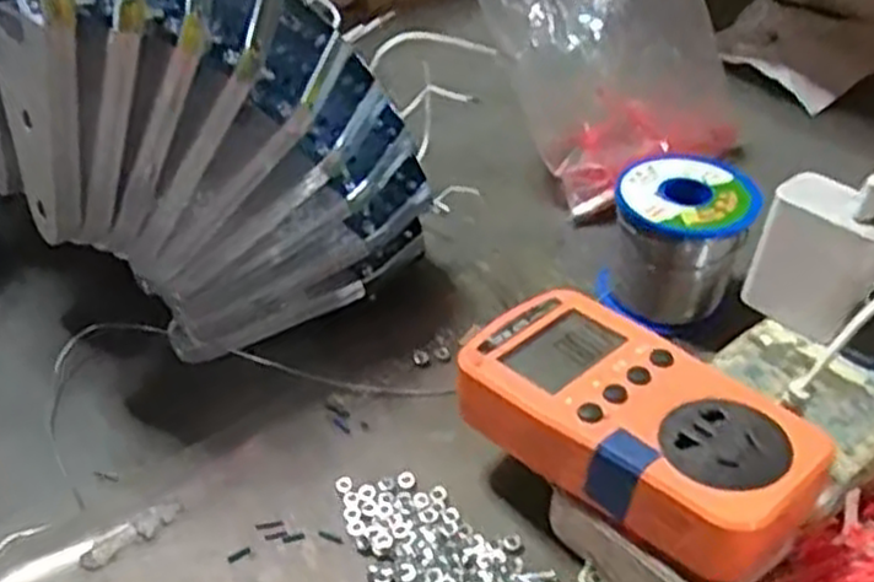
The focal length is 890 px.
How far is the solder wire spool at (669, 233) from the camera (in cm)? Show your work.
Endpoints: (720, 159), (647, 327)
Real size ≈ 8.9 cm
Apparent size = √((720 − 647)² + (327 − 159)²) = 183 px
Distance = focal length × real size ÷ apparent size = 890 × 8.9 ÷ 183 = 43.3 cm
